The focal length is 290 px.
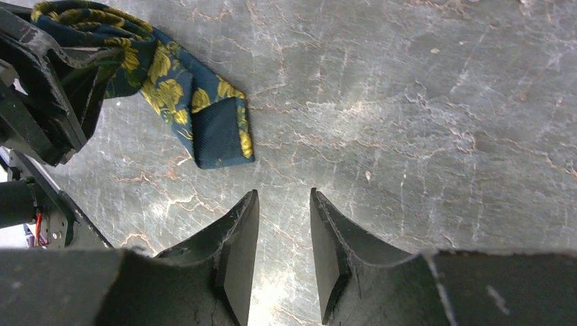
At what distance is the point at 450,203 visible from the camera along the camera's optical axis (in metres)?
0.152

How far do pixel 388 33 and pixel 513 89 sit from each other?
0.067 metres

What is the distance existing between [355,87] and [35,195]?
464 mm

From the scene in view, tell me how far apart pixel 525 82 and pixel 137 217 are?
1.087 feet

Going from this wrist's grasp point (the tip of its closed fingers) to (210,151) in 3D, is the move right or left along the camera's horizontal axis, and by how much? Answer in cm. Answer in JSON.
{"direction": "left", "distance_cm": 5.9}

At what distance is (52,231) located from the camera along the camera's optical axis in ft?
1.321

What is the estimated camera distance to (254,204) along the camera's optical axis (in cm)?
12.6

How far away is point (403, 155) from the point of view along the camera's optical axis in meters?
0.162

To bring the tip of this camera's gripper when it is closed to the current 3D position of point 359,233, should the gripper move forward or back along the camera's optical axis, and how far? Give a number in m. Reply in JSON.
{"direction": "back", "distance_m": 0.057}

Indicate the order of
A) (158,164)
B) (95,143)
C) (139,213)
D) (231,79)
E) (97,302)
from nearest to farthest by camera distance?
(97,302) < (231,79) < (158,164) < (139,213) < (95,143)

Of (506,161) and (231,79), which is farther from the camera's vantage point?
(231,79)

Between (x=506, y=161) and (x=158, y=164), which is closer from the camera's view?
(x=506, y=161)

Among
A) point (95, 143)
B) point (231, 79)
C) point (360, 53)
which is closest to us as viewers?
point (360, 53)

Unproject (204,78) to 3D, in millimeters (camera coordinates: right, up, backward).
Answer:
(-63, 65, -224)

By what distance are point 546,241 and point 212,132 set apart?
8.24 inches

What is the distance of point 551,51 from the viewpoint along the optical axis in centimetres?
12.6

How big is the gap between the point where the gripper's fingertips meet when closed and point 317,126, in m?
0.060

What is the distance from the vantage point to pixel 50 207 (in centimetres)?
39.9

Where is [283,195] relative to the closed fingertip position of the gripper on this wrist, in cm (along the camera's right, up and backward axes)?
(-0.1, -0.6, -5.7)

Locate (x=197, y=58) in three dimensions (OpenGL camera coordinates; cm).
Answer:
(-7.3, 8.6, -23.8)

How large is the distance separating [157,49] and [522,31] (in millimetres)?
241

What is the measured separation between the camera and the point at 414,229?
16.3cm

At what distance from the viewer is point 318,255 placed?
0.114 metres

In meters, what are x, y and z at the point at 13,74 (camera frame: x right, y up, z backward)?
(-0.115, 0.038, -0.123)

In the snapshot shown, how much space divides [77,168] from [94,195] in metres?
0.047

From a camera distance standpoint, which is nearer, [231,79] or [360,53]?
[360,53]

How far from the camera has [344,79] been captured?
0.175 meters
